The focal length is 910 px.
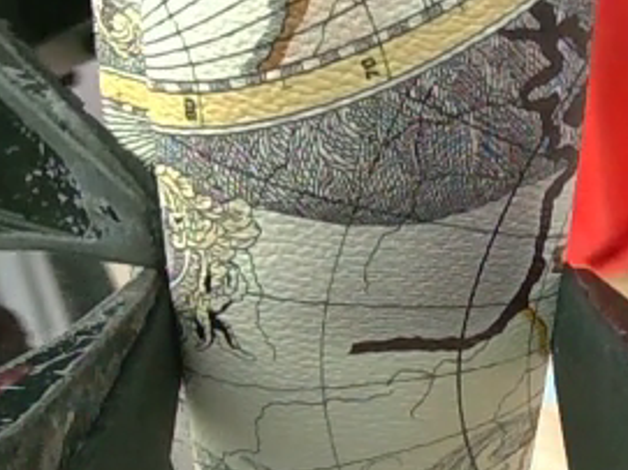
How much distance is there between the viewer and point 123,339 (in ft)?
0.371

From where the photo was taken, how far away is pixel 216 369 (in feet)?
0.444

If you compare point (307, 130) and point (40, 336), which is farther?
point (40, 336)

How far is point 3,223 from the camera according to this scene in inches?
6.36

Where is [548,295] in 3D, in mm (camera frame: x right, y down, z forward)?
(35, 9, 135)

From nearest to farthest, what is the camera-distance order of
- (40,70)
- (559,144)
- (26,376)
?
(26,376) < (559,144) < (40,70)

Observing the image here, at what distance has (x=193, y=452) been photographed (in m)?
0.148

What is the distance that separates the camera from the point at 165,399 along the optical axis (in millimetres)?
124

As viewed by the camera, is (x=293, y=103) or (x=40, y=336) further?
(x=40, y=336)

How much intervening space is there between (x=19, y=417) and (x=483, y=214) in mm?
63

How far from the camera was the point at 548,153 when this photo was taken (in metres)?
0.121

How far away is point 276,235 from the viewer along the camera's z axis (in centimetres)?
12.3

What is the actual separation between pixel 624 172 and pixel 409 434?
260 mm

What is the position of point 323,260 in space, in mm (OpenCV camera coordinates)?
(1, 3, 123)

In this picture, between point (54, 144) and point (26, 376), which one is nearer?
point (26, 376)

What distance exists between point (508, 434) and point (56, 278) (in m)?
0.614

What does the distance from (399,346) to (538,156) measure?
0.108 feet

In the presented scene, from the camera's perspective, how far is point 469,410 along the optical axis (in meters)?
0.136

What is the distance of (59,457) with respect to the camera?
86 mm

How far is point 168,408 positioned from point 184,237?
23 mm

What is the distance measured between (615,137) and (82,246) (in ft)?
0.847

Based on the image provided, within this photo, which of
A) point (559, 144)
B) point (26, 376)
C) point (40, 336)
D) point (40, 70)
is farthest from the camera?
point (40, 336)

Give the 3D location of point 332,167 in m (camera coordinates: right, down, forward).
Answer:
(0.003, -0.009, 0.117)
